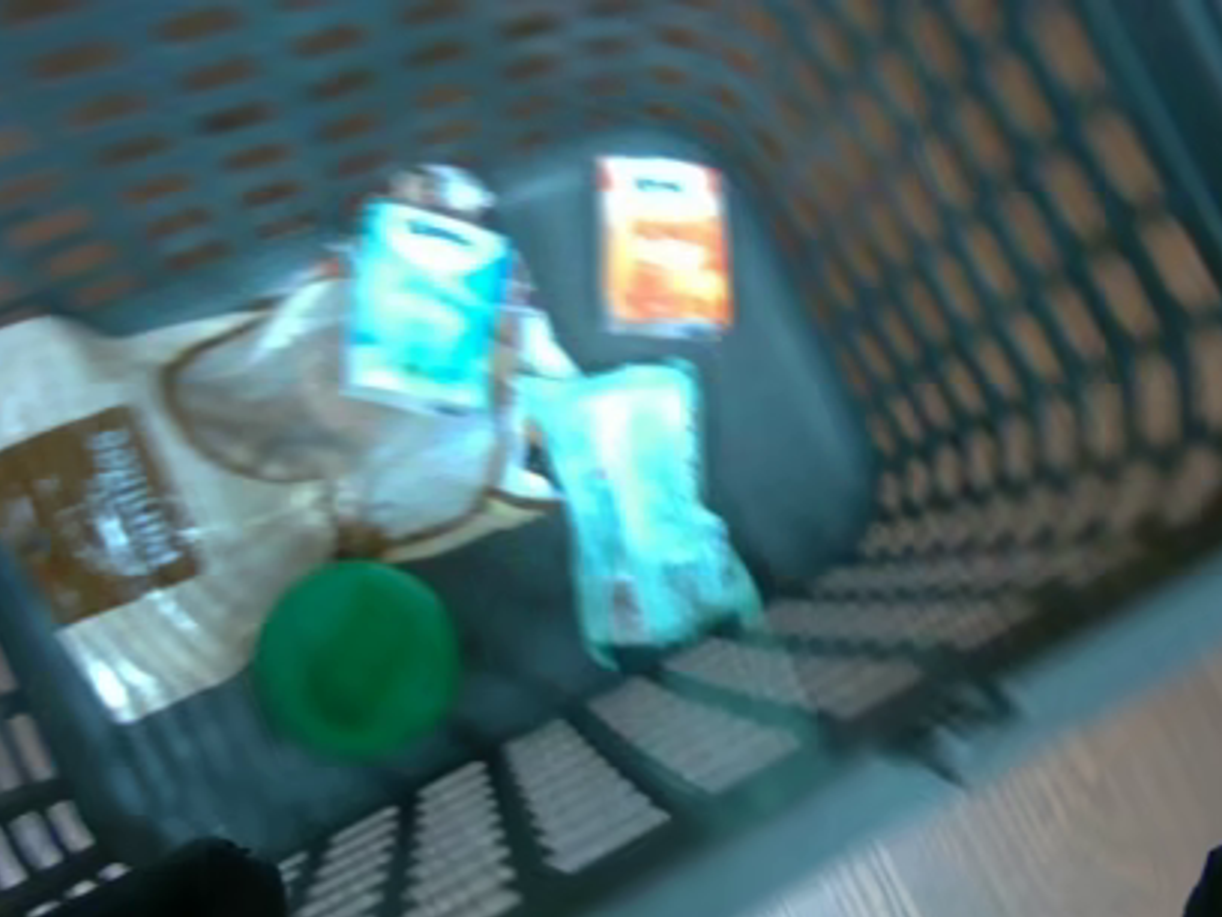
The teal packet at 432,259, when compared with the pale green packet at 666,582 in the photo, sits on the left.
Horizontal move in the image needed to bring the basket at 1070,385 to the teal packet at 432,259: left.
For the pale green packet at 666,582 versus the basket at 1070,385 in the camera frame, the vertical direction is down.
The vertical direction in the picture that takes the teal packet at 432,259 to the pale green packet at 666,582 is down.
